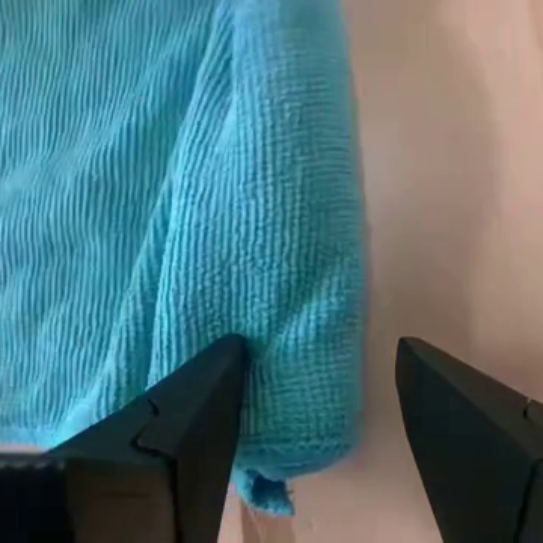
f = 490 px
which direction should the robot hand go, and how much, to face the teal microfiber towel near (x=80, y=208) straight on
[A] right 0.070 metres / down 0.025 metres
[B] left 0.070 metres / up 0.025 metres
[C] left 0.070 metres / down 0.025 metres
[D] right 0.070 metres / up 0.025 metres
[B] left 0.070 metres / up 0.025 metres
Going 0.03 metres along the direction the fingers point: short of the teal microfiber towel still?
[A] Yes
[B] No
[A] Yes
